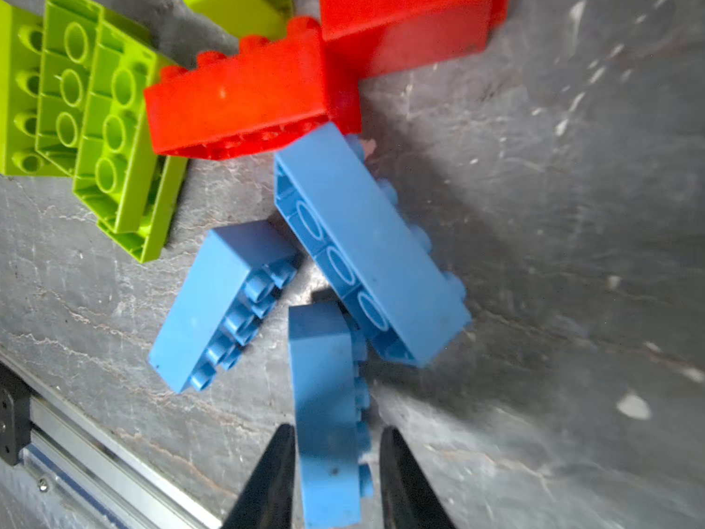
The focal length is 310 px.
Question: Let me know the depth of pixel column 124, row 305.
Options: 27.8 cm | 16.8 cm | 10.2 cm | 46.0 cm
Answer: 16.8 cm

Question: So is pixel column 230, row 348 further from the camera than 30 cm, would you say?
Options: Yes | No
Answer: No

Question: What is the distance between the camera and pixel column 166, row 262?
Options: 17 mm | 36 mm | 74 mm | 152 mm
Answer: 152 mm

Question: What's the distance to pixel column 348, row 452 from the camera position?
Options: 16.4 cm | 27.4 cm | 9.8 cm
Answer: 9.8 cm

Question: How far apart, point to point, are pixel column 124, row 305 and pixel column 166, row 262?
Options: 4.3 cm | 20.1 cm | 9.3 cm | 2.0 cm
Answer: 4.3 cm

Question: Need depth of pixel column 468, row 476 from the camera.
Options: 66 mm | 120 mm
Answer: 120 mm

